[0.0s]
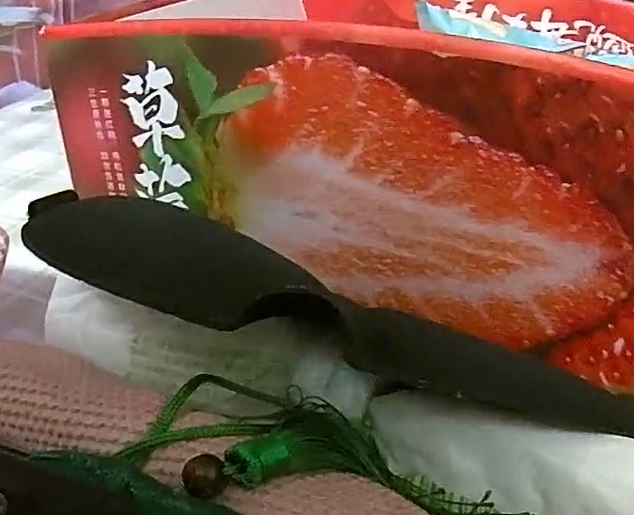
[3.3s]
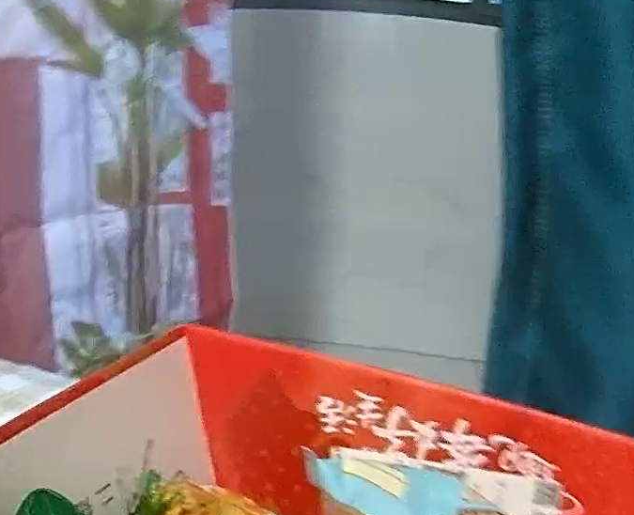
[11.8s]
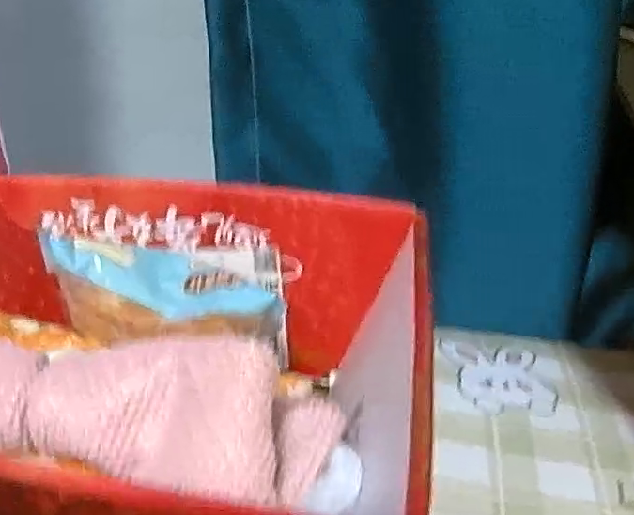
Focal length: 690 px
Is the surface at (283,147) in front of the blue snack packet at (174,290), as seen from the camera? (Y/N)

N.

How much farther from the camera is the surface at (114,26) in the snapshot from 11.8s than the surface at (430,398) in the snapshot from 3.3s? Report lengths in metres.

1.519

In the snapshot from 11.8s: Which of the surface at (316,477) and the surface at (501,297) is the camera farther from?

surface at (501,297)

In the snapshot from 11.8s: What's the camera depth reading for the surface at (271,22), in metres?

0.467

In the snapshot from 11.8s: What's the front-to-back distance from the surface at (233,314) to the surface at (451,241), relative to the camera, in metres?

0.200

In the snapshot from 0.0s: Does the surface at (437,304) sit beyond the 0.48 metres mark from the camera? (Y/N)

N.

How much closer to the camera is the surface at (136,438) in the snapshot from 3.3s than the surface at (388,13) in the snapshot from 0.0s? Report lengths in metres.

0.078

